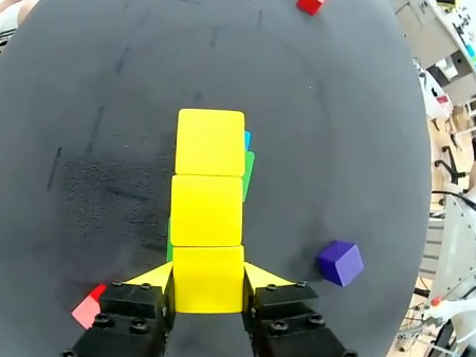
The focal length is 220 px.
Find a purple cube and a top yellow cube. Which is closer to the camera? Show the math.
Purple cube: at (340, 260), depth ~ 16.1 cm
Top yellow cube: at (211, 134), depth ~ 9.5 cm
Depths: 9.5 < 16.1
Answer: top yellow cube
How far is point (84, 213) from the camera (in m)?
0.172
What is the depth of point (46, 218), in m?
0.166
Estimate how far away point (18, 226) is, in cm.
16.1
